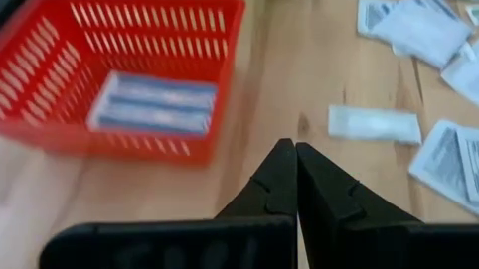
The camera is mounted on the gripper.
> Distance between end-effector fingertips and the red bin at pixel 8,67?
approximately 20.4 centimetres
